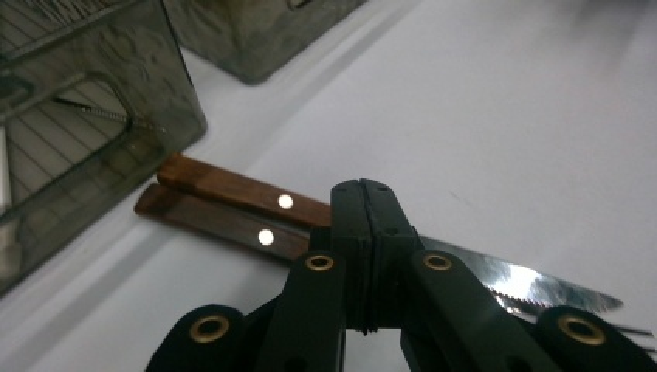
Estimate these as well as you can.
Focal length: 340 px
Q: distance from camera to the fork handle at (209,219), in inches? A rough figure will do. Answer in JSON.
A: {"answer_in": 6}
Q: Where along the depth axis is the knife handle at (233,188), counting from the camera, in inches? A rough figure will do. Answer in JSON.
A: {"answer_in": 6}
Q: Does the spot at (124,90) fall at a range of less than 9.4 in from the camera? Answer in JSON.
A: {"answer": true}
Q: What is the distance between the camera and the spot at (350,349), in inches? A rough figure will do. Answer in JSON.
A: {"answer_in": 5}
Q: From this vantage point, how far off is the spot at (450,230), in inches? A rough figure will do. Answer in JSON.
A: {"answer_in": 6}
